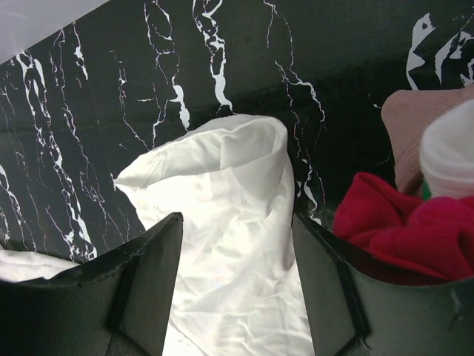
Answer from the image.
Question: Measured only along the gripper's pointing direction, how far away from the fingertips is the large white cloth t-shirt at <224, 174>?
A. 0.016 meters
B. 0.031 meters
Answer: B

